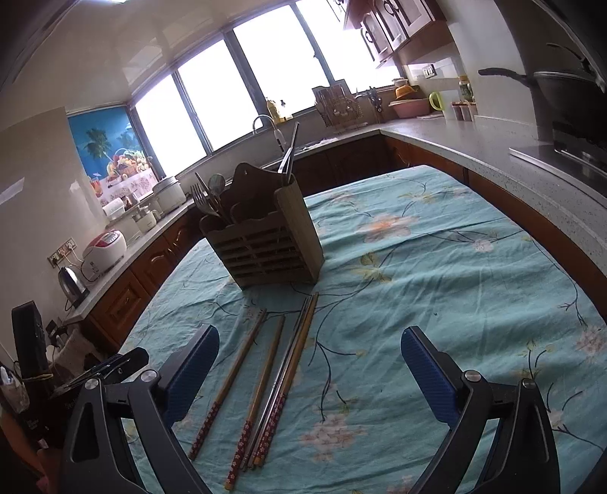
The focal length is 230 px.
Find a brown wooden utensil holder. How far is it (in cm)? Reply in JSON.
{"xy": [275, 246], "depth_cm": 29.8}
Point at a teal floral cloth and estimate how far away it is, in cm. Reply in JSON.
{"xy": [418, 249], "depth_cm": 28.4}
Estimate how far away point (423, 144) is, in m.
0.586
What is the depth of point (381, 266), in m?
0.290
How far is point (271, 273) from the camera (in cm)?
33.3
